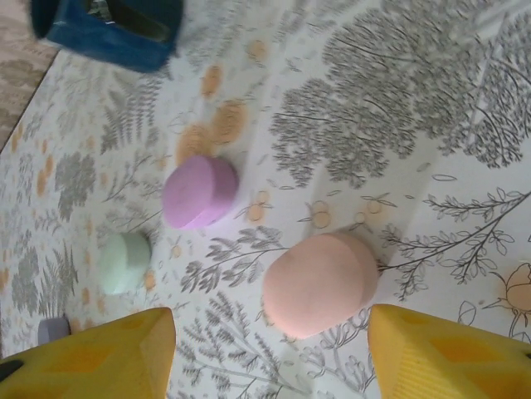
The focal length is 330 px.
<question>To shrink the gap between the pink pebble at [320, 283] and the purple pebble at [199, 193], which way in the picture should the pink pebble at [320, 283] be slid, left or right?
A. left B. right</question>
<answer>A</answer>
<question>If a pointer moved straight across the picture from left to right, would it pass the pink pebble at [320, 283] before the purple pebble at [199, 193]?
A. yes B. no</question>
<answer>B</answer>
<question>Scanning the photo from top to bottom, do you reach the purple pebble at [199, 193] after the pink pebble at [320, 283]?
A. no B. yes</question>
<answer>A</answer>
